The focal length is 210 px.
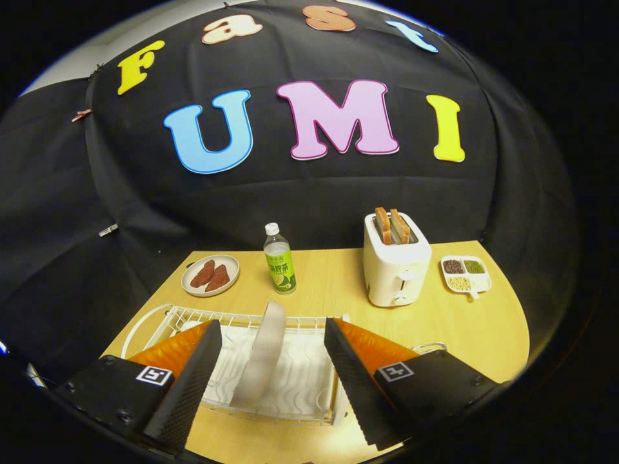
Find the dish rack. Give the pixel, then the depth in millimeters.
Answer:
(300, 394), 257 millimeters

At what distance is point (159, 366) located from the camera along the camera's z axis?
0.198 ft

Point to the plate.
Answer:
(264, 354)

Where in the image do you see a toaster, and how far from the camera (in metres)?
[395,264], 0.372 metres

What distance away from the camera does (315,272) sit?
58.9 cm

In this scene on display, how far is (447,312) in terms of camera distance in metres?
0.391

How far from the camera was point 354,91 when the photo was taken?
48.2cm

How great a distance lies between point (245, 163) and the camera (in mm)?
595

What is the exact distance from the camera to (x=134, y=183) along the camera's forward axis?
612mm

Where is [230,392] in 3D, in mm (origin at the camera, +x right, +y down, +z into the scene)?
(-127, 338, 254)

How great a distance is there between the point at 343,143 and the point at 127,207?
34.94 inches

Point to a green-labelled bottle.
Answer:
(278, 266)

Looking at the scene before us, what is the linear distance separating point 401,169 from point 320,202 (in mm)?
294

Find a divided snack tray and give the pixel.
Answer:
[466, 273]

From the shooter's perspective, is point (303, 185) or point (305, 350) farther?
point (303, 185)

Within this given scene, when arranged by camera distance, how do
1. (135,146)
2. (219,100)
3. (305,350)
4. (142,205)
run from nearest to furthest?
(305,350) → (219,100) → (135,146) → (142,205)

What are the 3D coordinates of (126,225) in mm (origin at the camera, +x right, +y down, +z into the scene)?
(-794, -46, 673)

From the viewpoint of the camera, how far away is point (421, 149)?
56.9cm

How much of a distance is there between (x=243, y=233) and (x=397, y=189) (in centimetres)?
55.7

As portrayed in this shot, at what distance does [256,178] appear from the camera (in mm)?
622

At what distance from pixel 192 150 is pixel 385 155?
1.997 feet

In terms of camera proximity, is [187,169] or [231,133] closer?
[231,133]

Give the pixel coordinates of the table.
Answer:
(462, 323)
